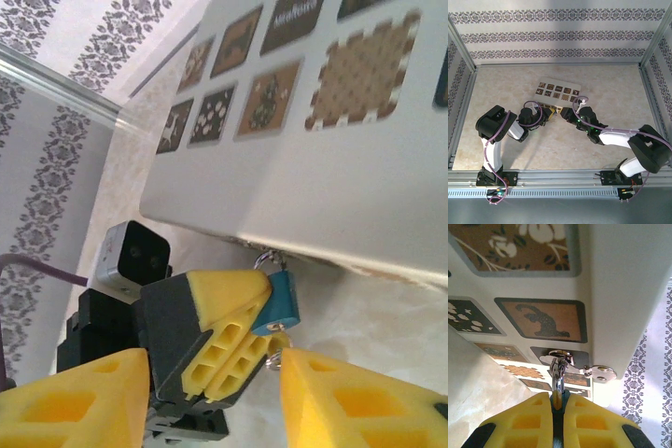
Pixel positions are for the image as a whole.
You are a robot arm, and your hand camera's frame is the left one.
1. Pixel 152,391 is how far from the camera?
That's 16.2 cm.
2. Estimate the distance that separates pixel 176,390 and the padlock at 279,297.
Close to 6.3 cm.
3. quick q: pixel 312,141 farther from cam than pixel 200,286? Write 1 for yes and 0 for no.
0
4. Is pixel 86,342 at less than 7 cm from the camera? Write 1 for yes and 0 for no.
0
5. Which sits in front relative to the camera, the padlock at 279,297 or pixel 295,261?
The padlock at 279,297 is in front.
